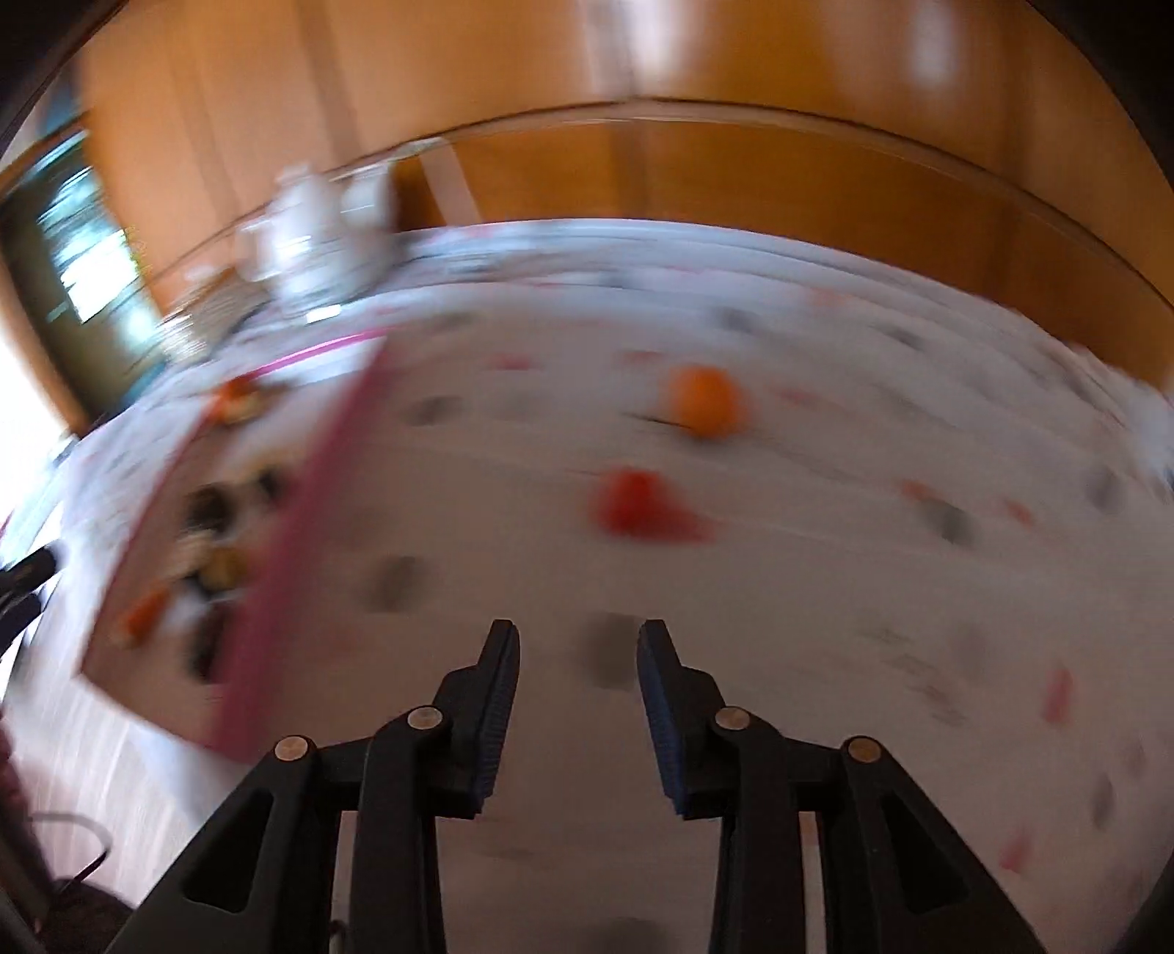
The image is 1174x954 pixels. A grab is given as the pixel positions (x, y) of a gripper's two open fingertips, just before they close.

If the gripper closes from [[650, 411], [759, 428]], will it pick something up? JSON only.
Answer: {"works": true}

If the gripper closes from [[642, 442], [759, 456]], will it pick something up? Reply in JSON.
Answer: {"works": false, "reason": "slips"}

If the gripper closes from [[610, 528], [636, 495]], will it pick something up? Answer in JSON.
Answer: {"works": false, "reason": "too_narrow"}

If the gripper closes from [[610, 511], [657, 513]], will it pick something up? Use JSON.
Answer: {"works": false, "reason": "too_narrow"}

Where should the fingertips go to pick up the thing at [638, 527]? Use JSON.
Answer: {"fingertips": [[578, 512], [689, 512]]}

